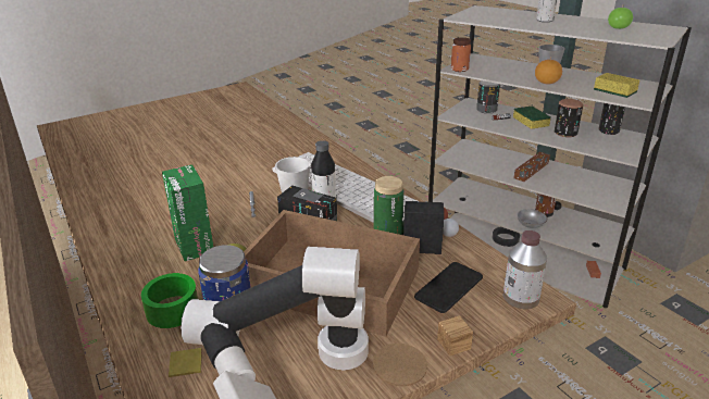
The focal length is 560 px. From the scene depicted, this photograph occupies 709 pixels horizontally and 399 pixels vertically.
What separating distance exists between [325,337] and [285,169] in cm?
55.2

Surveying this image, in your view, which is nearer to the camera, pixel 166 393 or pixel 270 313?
pixel 270 313

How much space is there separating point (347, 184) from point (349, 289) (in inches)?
27.64

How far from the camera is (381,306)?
0.95 meters

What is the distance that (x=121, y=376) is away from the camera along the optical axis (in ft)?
2.97

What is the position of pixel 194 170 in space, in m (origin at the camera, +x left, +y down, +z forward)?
(0.335, -0.061, 1.154)

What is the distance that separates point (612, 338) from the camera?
185.2cm

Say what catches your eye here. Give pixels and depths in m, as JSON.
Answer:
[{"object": "block", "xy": [455, 335], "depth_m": 0.932}, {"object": "tile", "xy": [185, 362], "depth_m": 0.927}, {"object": "coaster", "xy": [399, 364], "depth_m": 0.926}, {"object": "box", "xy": [188, 211], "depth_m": 1.120}]

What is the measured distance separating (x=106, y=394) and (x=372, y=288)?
3.394ft

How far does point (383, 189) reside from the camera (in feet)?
3.71

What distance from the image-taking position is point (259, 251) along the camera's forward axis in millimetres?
1112

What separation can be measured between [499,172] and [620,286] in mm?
585

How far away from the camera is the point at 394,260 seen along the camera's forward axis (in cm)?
114.3

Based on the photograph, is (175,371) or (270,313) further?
(175,371)

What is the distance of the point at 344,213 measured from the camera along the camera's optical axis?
132.8cm

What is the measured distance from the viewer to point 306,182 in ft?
4.42

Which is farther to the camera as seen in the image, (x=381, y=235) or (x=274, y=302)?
(x=381, y=235)

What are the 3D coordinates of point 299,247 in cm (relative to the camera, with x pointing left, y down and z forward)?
(11.9, 10.3, 120.7)
